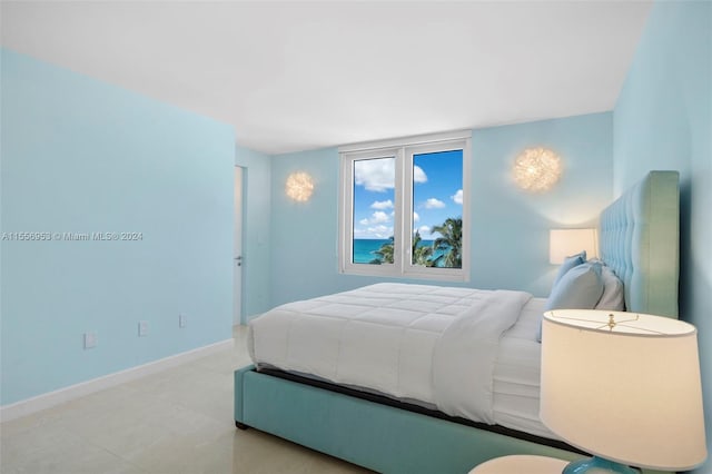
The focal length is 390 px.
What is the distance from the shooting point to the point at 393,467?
1897mm

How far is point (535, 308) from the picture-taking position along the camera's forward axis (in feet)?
8.87

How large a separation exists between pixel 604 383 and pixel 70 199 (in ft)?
11.2

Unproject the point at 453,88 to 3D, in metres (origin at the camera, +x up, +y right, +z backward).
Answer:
(1.19, 0.78, -3.10)

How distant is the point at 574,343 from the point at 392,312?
148cm

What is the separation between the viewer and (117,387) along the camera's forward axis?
311cm

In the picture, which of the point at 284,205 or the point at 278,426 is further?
the point at 284,205

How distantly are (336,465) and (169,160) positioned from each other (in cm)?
296

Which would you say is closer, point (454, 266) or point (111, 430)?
point (111, 430)

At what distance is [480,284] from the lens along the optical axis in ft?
13.7

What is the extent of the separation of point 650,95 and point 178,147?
366 centimetres

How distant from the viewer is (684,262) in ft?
4.84

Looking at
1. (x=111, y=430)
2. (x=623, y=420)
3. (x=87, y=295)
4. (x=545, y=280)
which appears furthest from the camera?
(x=545, y=280)

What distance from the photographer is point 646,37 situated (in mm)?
2180

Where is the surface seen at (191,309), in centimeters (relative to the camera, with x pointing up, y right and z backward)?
(-72, -163, -385)

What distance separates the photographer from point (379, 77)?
2.91 metres

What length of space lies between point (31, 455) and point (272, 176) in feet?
13.7

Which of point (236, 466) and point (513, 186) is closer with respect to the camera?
point (236, 466)

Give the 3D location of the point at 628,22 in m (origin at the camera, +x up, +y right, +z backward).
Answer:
(1.21, 1.54, -2.19)

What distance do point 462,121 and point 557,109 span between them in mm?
867

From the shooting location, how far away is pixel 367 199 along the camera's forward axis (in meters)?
5.11

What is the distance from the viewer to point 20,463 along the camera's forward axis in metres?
2.09

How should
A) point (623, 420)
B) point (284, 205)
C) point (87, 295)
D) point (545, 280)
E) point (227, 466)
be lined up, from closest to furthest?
point (623, 420) < point (227, 466) < point (87, 295) < point (545, 280) < point (284, 205)
